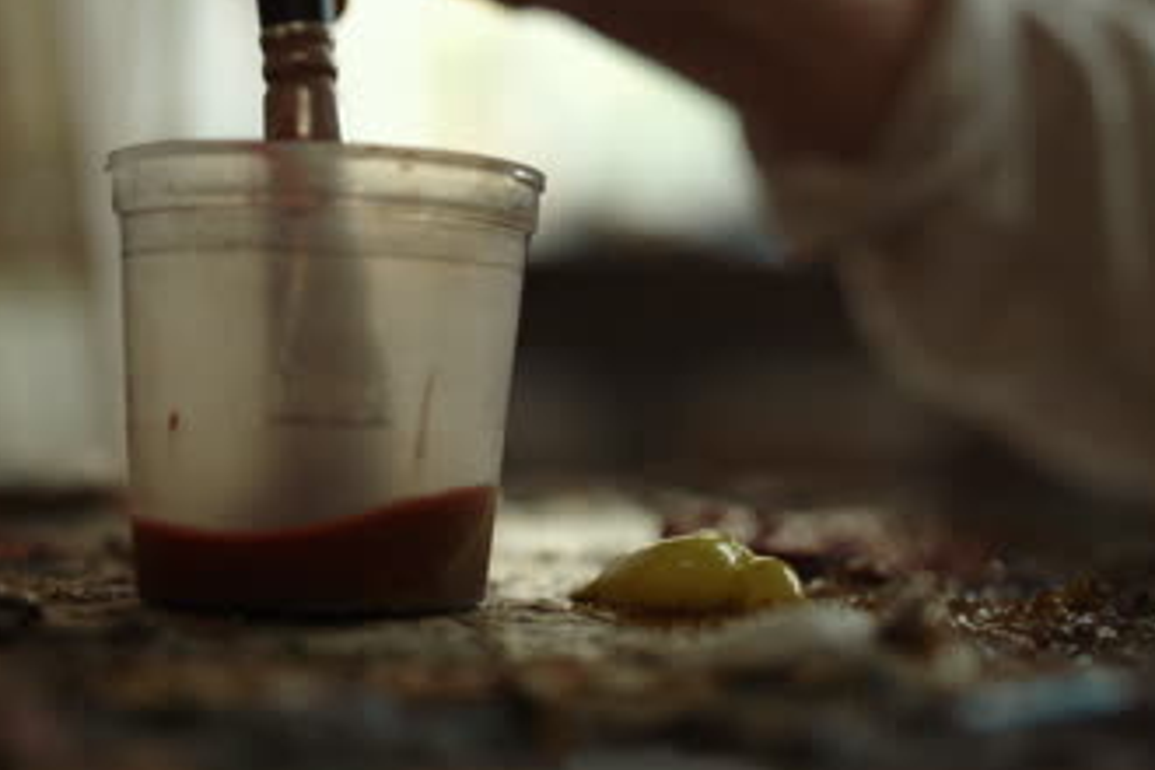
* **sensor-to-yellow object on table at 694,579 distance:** 58 cm
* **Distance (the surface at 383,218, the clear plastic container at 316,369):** 3 cm
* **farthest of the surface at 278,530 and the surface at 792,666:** The surface at 278,530
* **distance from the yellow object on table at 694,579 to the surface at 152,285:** 13 cm
